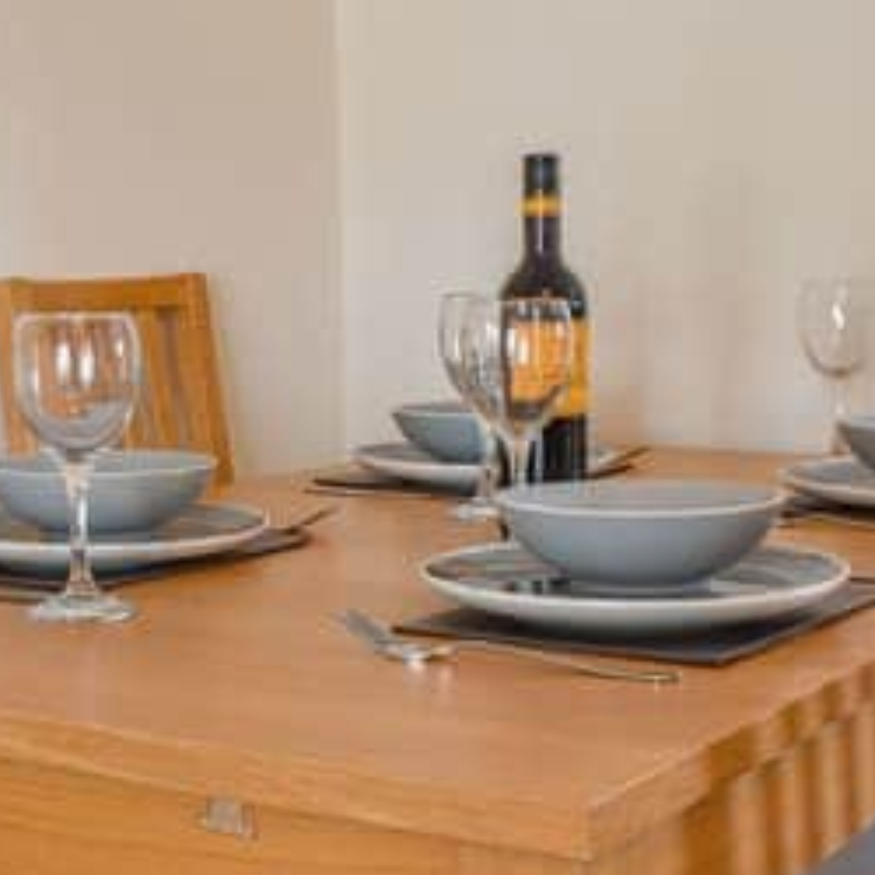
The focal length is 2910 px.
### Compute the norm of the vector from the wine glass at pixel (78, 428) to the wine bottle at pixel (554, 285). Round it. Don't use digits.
Two feet

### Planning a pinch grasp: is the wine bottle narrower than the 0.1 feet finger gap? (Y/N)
N

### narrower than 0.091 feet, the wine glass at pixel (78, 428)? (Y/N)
N

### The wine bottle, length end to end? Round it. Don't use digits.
One foot

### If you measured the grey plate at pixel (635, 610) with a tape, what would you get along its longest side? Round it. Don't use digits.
One foot

